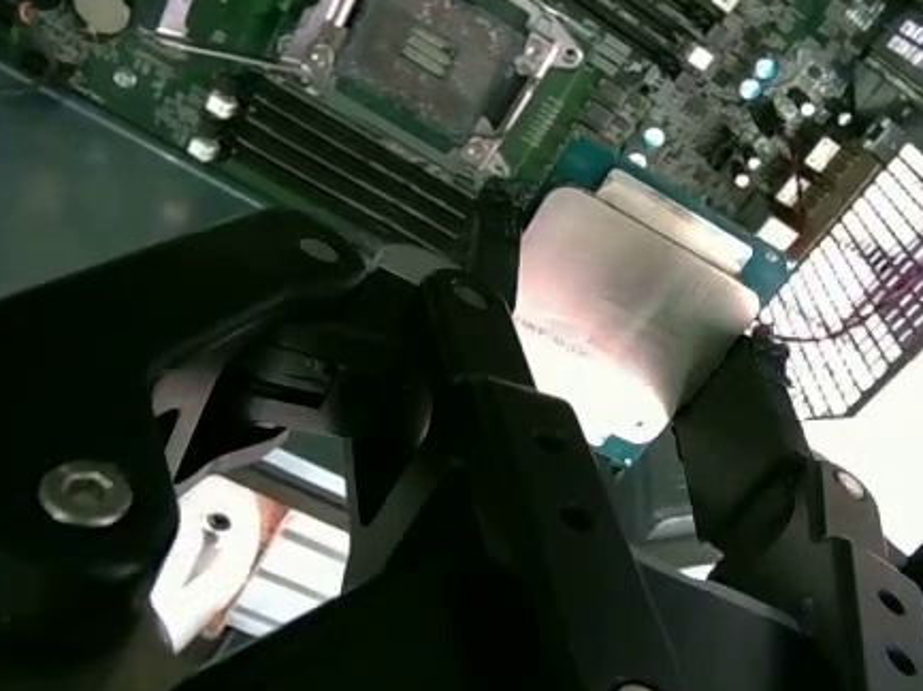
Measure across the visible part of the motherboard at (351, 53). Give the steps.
Actual size ~ 32.2 cm
Edge pixels: (39, 53), (862, 53)
Apparent size = 862 - 39 = 823 px
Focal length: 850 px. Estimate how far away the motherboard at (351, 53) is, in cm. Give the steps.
Depth = focal length * actual size / apparent size = 850 * 32.2 / 823 = 33.3 cm
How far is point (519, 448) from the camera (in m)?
0.082
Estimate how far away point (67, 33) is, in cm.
32.6
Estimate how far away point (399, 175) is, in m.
0.354
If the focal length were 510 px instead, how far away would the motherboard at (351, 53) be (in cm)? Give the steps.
Depth = focal length * actual size / apparent size = 510 * 32.2 / 823 = 20.0 cm
